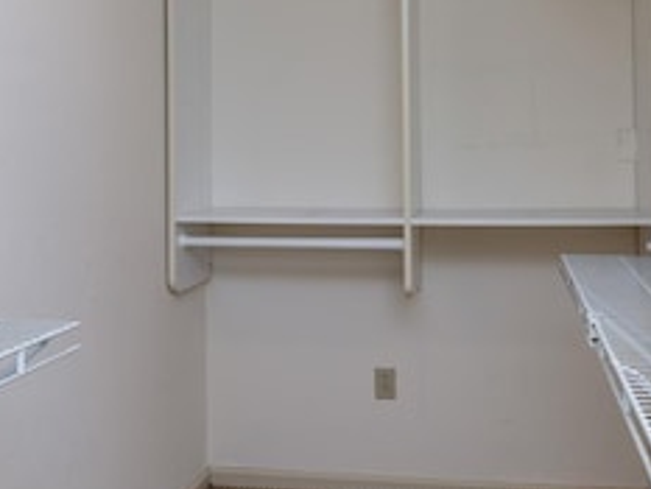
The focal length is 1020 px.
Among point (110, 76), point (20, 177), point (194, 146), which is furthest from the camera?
point (194, 146)

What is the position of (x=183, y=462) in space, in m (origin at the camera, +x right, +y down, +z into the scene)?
(-0.49, 0.76, 3.52)

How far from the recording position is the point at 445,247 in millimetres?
3697

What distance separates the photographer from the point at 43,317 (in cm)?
243

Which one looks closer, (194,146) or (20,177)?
(20,177)

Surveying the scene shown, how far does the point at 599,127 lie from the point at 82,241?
1870 mm

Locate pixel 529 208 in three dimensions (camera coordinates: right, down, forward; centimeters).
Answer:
(72, -12, 363)

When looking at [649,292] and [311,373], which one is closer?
[649,292]

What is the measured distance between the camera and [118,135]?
2974 millimetres

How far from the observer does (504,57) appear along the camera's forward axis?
3.67 m

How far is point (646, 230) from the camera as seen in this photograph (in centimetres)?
340

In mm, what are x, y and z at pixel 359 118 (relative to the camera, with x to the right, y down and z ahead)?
(125, -441, 3749)

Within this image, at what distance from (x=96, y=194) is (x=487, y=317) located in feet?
5.02

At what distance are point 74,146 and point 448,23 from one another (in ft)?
5.19

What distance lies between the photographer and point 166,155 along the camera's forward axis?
336 cm

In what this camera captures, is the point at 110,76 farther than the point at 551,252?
No

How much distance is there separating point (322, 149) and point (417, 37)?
0.51 m

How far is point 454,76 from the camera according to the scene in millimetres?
3708

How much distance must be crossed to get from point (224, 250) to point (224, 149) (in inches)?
14.4

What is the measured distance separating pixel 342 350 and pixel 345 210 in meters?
0.52

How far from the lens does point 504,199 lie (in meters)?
3.66

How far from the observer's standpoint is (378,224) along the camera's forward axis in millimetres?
3487

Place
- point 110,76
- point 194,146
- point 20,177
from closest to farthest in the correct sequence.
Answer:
point 20,177
point 110,76
point 194,146
